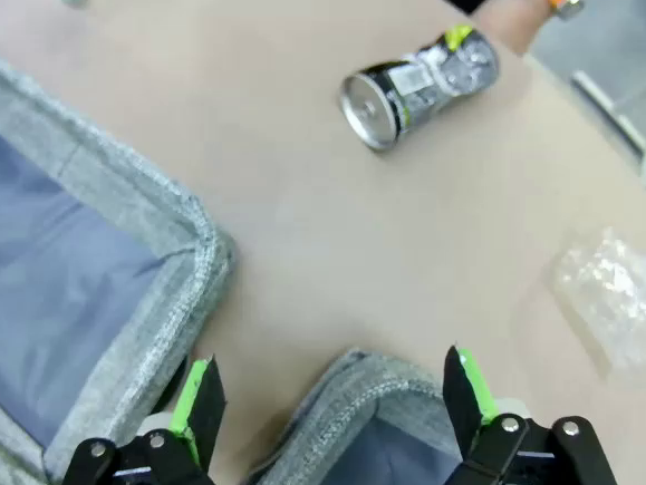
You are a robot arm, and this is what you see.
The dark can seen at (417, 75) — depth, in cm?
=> That's 23.7 centimetres.
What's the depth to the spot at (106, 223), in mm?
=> 232 millimetres.
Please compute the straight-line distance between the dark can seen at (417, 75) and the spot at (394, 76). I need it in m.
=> Somewhere around 0.018 metres.
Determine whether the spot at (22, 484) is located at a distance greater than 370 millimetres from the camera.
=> No.
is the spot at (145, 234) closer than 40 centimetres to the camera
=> Yes.
